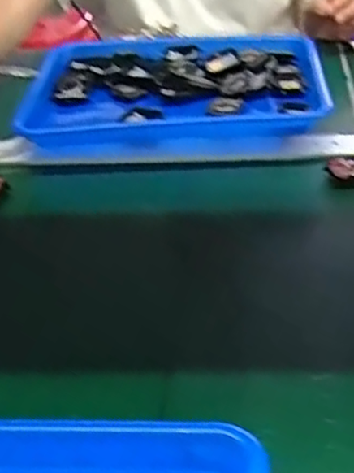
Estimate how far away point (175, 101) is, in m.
0.73
